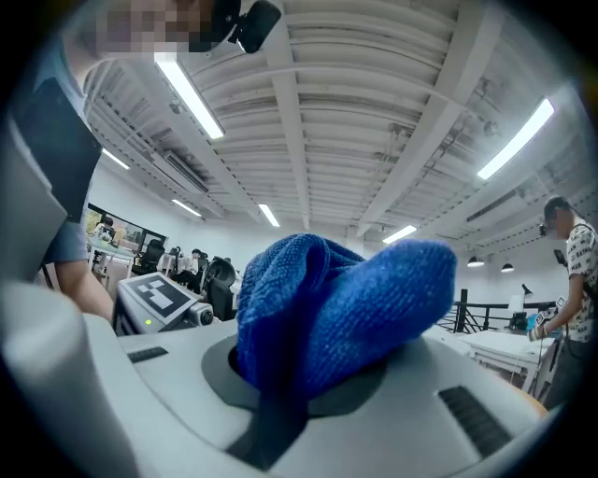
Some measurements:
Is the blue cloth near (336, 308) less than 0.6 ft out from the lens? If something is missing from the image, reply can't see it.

Yes

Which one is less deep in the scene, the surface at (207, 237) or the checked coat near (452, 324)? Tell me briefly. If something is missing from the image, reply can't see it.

can't see it

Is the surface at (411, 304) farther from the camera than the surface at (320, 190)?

No

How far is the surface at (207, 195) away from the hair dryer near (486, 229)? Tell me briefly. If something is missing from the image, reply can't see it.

can't see it

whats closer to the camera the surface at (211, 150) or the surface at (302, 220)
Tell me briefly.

That's the surface at (211, 150).

